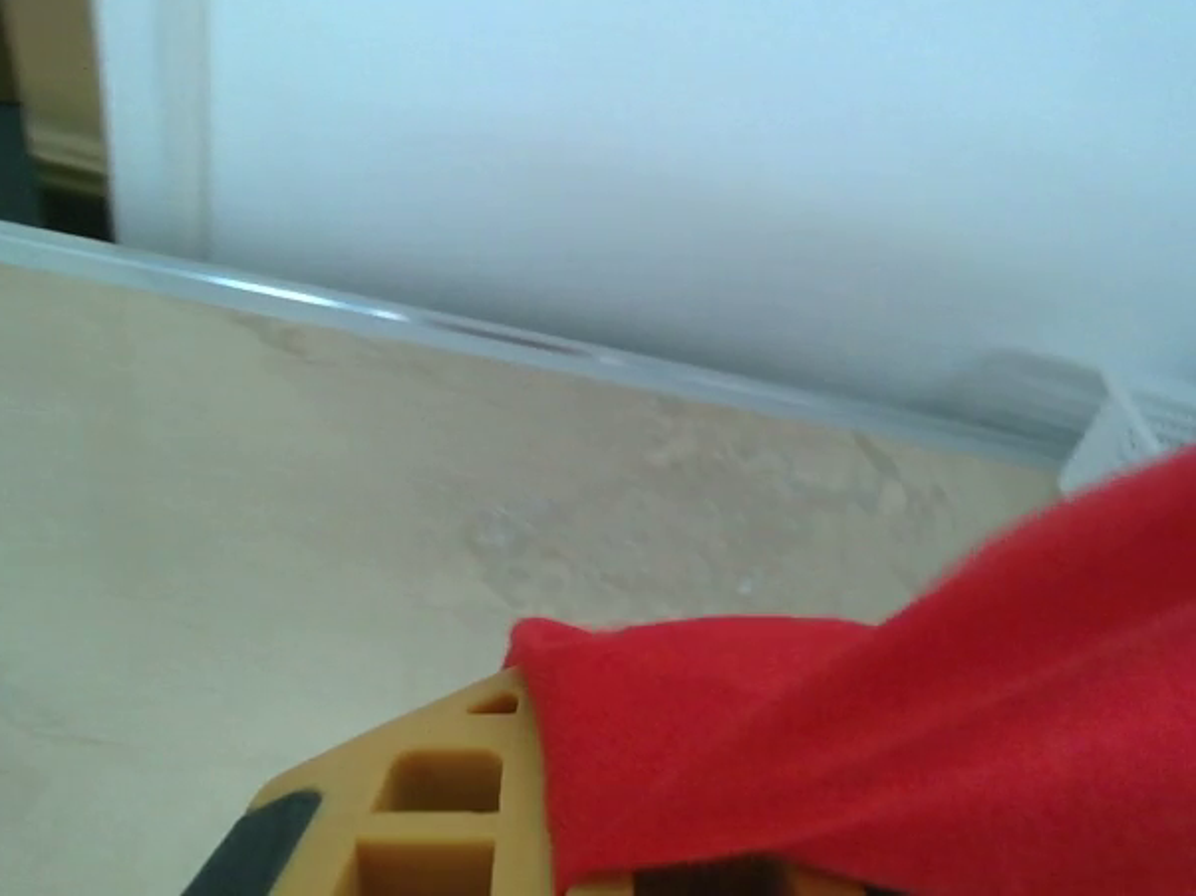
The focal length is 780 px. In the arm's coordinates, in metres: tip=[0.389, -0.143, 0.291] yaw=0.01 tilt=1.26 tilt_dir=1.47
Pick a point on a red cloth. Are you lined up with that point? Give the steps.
Red cloth: pixel (990, 742)
Spot straight below the gripper: below the image
Gap right in the image ≈ 0.018 m
Gap up in the image ≈ -0.019 m, ignoring height (the point only appears above the landing spot because of the viewpoint)
Image right, in the arm's axes = (cos(yaw), sin(yaw)) = (cos(0.01), sin(0.01)) = (1.000, 0.010)
Image up, in the arm's axes = (-sin(yaw), cos(yaw)) = (-0.010, 1.000)
Move = gap right · image right + gap up · image up = 0.018 · (1.000, 0.010) + (-0.019) · (-0.010, 1.000) = (0.018, -0.019) m
Goal = tip + move = (0.389, -0.143) + (0.018, -0.019) = (0.407, -0.162) m
Distance to move = √(0.018² + (-0.019)²) = 0.026 m
Lined up (within 0.02 m)? 0.026 ≥ 0.02, so no
